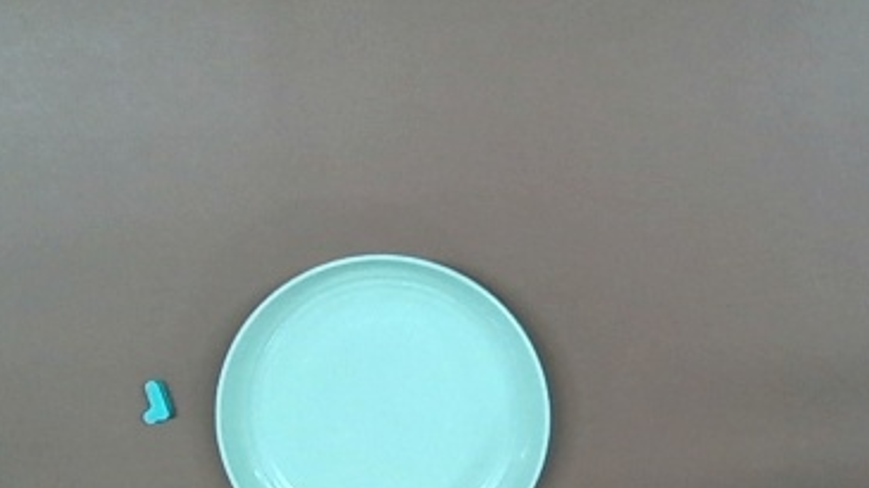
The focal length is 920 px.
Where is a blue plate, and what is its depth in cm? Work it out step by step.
Pixel: (379, 420)
Edges: (217, 416), (548, 416)
Size in the image = 548 - 217 = 331 px
Real size ≈ 19.8 cm
Distance from the camera = focal length × real size / size in the image = 920 × 19.8 / 331 = 55.0 cm
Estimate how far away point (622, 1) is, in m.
0.533
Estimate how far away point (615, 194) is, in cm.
55.2
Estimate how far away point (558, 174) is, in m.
0.550
